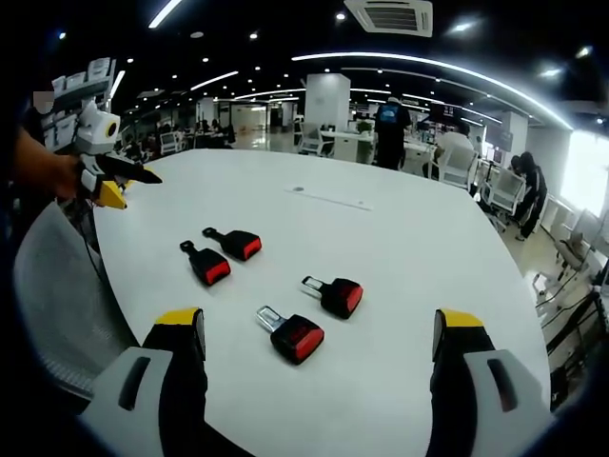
Q1. Guess how far the surface at [367, 220] is from the lens.
A1. 53.2 cm.

Q2. Compute the depth of the surface at [201, 234] in camera coordinates.
A2. About 42.7 cm from the camera.

Q3. From this vantage point, how far off is the surface at [247, 299]?
A3. 28.1 cm from the camera.

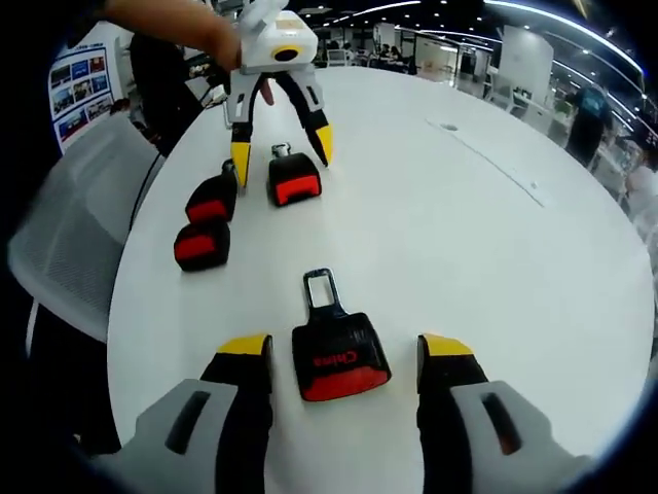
Q4. Guess how far the surface at [176, 301] is from the lens.
A4. 15.7 cm.

Q5. Compute the depth of the surface at [498, 226] in camera coordinates.
A5. About 19.3 cm from the camera.

Q6. From this vantage point, how far off is the surface at [299, 195]?
A6. 22.3 cm from the camera.

